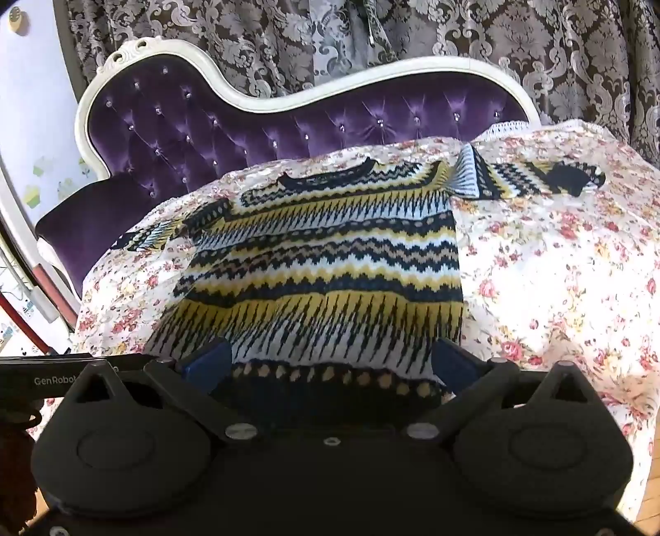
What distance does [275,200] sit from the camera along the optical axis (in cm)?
52.3

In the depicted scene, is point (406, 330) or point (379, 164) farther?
point (379, 164)

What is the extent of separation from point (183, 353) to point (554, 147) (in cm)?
72.1

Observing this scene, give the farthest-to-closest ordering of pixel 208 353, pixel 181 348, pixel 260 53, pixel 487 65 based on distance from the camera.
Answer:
1. pixel 260 53
2. pixel 487 65
3. pixel 181 348
4. pixel 208 353

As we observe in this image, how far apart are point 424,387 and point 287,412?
0.101 meters

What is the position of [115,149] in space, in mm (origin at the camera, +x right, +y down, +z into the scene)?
(-619, -348, 658)

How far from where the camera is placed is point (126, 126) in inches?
25.55

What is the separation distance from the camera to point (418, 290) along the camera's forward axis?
0.946 ft

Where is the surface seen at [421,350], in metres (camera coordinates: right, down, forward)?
(0.068, 0.061, 0.230)

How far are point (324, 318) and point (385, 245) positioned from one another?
112 mm

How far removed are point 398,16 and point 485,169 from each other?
0.430 metres

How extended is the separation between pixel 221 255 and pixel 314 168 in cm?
29.2

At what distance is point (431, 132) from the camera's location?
2.066ft

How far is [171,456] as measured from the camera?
0.045 meters

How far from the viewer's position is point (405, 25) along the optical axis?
1.688 ft

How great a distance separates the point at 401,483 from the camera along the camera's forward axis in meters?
0.043

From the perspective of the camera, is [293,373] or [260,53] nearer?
[293,373]

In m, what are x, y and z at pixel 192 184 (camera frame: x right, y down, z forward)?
(-0.410, -0.253, 0.796)

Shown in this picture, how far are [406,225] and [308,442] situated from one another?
336 millimetres

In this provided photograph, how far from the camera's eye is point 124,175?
0.698m

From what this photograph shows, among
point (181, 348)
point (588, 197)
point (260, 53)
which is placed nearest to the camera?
point (181, 348)

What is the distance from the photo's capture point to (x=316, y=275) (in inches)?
12.54

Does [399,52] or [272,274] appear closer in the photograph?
[272,274]
